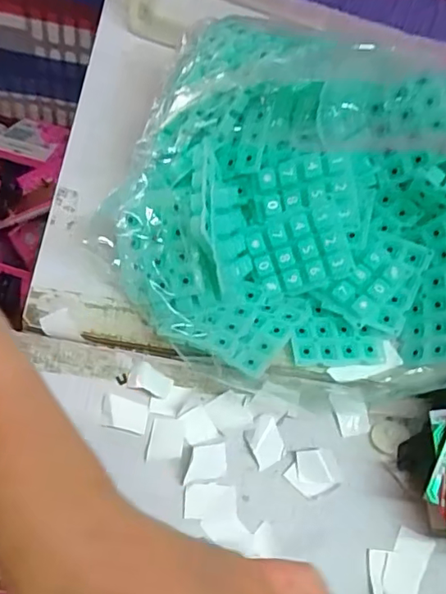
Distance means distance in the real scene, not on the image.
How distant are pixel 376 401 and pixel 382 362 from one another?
0.03 meters

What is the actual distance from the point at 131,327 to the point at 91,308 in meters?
0.03

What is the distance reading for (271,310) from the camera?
349 mm

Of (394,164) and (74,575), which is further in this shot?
(394,164)

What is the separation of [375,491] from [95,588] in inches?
8.58

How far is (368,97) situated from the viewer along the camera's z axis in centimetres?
36.8

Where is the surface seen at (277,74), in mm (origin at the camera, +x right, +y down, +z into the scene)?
(28, -121, 339)

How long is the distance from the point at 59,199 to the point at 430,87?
0.24 meters

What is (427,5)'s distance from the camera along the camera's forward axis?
58.1cm

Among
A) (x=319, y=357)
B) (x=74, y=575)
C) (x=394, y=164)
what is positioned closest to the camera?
(x=74, y=575)

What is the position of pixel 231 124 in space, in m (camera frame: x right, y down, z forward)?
(0.003, -0.100, 0.353)

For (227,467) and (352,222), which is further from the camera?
(352,222)

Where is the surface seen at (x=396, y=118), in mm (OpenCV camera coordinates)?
(106, -107, 382)

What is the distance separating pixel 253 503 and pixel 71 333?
0.501 feet

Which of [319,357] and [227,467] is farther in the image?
[319,357]

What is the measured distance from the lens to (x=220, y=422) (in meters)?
0.32

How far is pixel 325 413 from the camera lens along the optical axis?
13.38 inches

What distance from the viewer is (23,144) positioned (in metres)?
1.03

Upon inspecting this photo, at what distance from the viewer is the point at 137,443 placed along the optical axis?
30.5 cm

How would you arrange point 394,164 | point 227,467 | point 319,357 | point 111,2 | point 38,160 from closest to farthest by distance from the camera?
point 227,467, point 319,357, point 394,164, point 111,2, point 38,160

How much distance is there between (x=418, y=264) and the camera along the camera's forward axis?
1.195 feet

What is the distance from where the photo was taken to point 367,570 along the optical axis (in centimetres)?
29.3

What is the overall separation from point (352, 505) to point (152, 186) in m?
0.23
